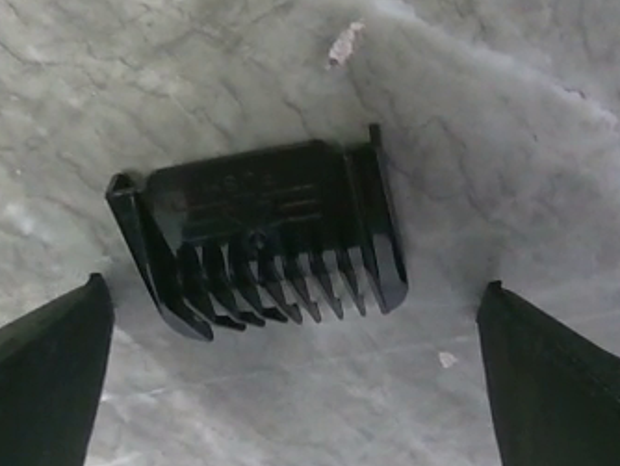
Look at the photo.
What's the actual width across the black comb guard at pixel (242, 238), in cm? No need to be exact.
5

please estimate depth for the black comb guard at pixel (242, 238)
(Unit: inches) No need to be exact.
5

